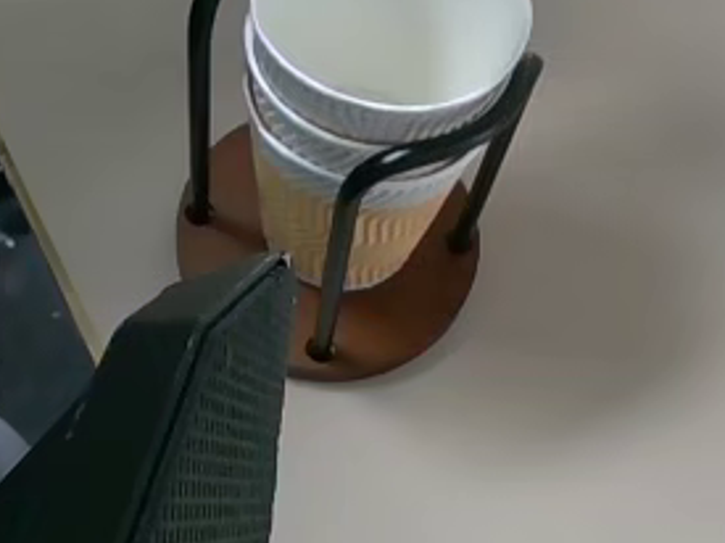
- How much distance separates the camera from point (88, 183)? Roughly is fine.
- 361 mm
- Would point (560, 201) be farther from the viewpoint than point (251, 407)? Return a boolean.
- true
- What's the distance from my viewpoint to point (602, 430)? Roughly is fine.
- 352 mm
- Point (686, 196) — depth? Roughly is fine.
- 393 mm
- Can you tell how far point (412, 175) is from the camera? Roughly is fine.
- 267 mm
- Give the depth of point (510, 301) relative to the camera. Roughly is fine.
- 365 mm
